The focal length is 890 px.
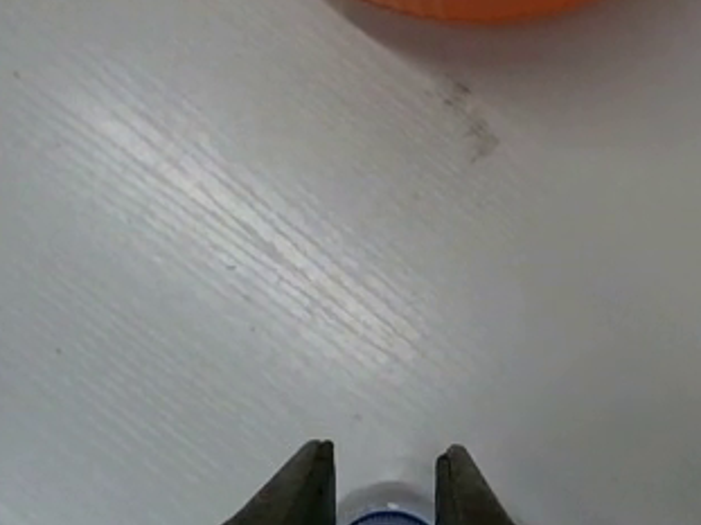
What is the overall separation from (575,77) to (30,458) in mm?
194

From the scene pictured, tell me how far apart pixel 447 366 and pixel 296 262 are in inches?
2.09

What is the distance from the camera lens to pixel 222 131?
0.27 meters

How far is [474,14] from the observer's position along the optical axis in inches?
9.17

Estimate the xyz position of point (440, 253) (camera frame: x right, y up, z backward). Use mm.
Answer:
(26, 2, -254)

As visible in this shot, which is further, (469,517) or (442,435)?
(442,435)

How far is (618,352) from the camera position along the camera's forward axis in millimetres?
242

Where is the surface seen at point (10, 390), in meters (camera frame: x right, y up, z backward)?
(-0.100, -0.038, -0.267)

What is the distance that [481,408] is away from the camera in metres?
0.25

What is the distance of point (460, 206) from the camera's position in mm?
255

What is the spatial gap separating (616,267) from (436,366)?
58 millimetres

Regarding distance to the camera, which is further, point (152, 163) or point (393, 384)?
point (152, 163)

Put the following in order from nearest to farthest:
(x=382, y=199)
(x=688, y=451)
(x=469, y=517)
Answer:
(x=469, y=517) < (x=688, y=451) < (x=382, y=199)

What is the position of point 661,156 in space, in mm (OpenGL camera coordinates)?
(88, 30, -249)

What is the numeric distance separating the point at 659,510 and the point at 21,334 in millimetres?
192

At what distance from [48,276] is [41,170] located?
0.03 meters

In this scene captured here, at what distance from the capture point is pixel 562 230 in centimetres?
25.0

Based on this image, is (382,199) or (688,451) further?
(382,199)

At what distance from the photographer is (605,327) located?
24.4 cm

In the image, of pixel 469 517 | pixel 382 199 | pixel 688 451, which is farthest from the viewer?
pixel 382 199

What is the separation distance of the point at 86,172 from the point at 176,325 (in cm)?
5.4

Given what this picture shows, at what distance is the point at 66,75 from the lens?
0.915 ft

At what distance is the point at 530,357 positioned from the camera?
0.25 meters
